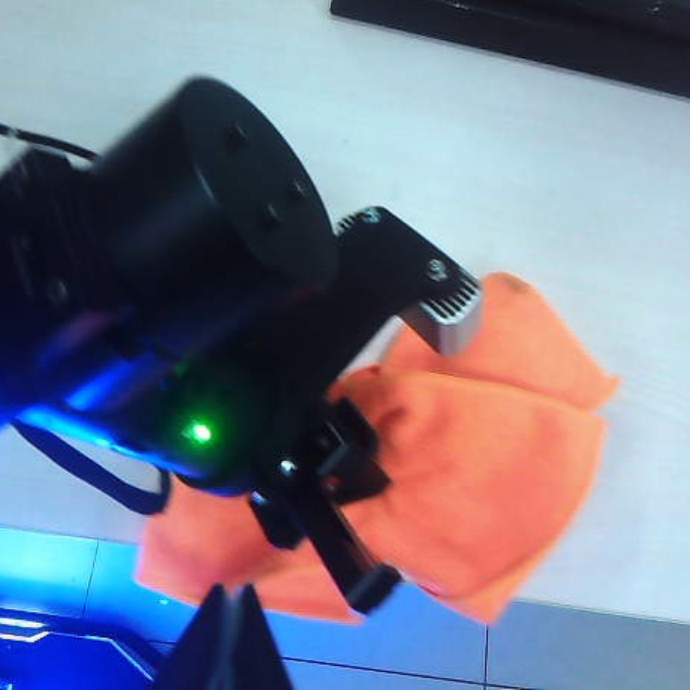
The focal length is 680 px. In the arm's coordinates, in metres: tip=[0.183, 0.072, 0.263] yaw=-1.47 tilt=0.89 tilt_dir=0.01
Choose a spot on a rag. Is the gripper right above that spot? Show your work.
Rag: pixel (487, 467)
Spot straight below the gripper: (220, 571)
Offset right in the picture ≈ 0.117 m
Offset up in the picture ≈ 0.048 m
Picture right, in the arm's axes = (cos(yaw), sin(yaw)) = (cos(-1.47), sin(-1.47)) = (0.101, -0.995)
Picture up, in the arm's axes = (-sin(yaw), cos(yaw)) = (0.995, 0.101)
Move = offset right · picture right + offset up · picture up = 0.117 · (0.101, -0.995) + 0.048 · (0.995, 0.101) = (0.060, -0.112) m
Goal = tip + move = (0.183, 0.072) + (0.060, -0.112) = (0.243, -0.040) m
Length of the move = √(0.060² + (-0.112)²) = 0.127 m
Lined up (within 0.02 m)? 0.127 ≥ 0.02, so no
